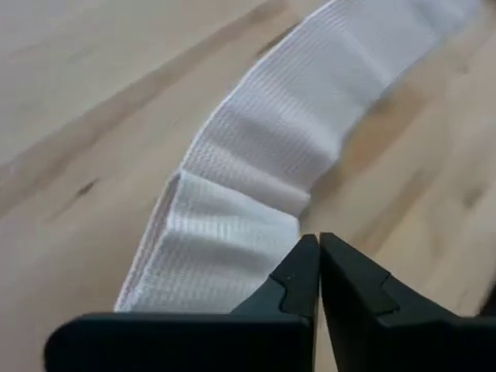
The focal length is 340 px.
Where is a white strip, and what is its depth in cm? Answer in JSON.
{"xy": [220, 238], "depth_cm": 17.6}
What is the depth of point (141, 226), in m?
0.173
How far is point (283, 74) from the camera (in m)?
0.218
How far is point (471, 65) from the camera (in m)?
0.299
